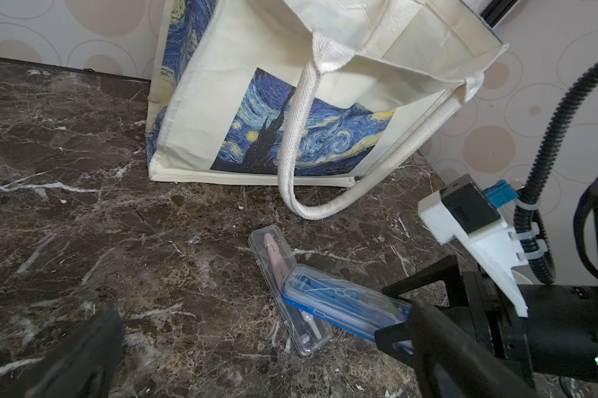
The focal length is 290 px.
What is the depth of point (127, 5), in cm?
43.4
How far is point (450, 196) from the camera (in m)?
0.213
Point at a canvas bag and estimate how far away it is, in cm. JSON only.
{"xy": [269, 101], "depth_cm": 28.1}
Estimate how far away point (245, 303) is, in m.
0.317
